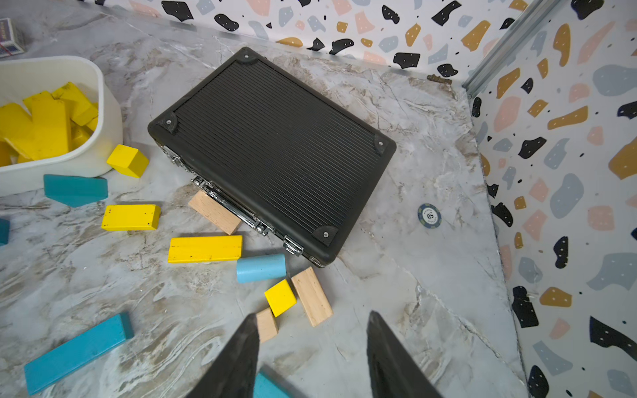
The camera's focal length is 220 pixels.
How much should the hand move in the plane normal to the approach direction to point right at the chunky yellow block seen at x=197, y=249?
153 mm left, 99 mm down
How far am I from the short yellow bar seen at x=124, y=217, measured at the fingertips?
320 mm
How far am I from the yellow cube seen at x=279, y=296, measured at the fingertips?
189 mm
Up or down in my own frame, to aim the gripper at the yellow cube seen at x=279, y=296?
down
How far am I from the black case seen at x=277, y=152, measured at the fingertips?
241 mm
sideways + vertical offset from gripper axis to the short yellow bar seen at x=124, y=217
251 mm left, 65 mm down
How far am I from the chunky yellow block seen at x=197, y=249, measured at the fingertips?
249 mm
